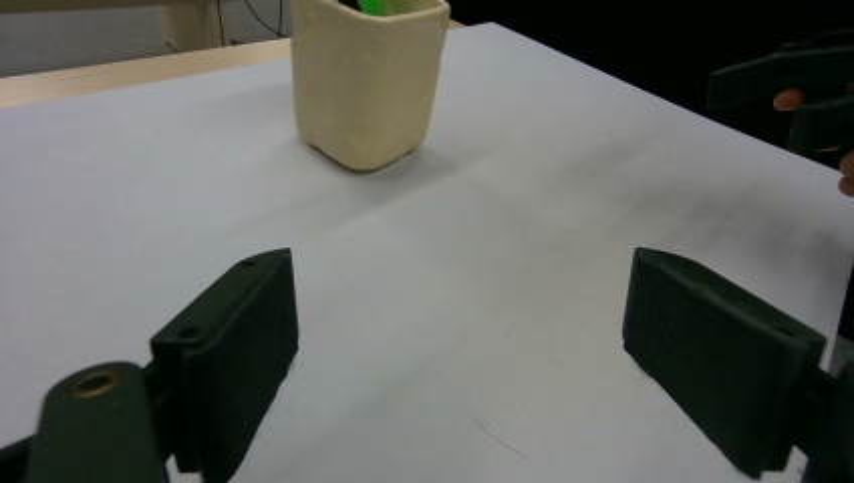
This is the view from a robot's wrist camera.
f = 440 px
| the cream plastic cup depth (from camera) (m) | 0.269 |
